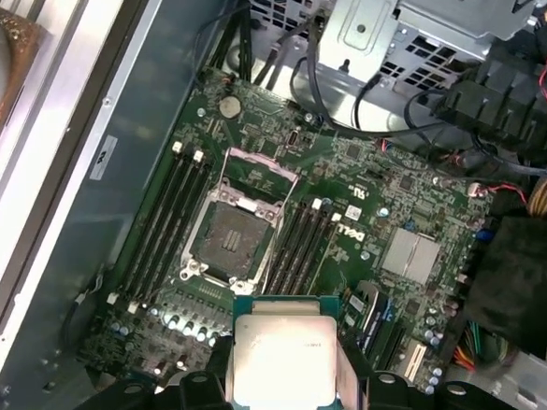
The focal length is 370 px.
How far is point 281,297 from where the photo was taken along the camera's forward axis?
0.526 ft

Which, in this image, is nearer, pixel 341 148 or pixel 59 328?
pixel 59 328

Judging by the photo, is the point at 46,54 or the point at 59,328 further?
the point at 46,54

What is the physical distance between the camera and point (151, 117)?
0.28 metres

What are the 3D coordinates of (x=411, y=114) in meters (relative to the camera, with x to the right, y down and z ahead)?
(0.138, -0.090, 0.371)

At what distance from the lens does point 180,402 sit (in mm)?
97

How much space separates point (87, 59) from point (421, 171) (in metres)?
0.34

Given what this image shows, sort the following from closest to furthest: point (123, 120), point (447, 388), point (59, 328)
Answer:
point (447, 388)
point (123, 120)
point (59, 328)

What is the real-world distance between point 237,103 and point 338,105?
0.334 ft

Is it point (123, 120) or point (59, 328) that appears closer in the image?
point (123, 120)

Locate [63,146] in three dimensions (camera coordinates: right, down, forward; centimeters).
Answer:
(-11.1, -3.1, 19.2)

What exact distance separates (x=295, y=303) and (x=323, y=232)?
19.1 centimetres

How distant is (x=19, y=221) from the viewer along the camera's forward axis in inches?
14.11

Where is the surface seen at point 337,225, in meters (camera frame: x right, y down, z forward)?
(0.058, 0.019, 0.342)

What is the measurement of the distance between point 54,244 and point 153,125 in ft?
0.44

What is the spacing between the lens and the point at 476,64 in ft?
0.94

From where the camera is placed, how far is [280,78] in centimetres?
36.6

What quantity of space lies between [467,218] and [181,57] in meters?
0.30

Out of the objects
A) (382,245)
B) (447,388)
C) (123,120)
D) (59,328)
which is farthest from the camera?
(382,245)

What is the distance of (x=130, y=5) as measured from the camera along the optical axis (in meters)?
0.19

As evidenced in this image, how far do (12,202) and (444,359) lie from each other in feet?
1.45

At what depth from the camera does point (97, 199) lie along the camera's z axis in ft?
0.82

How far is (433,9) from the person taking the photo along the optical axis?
0.28 meters
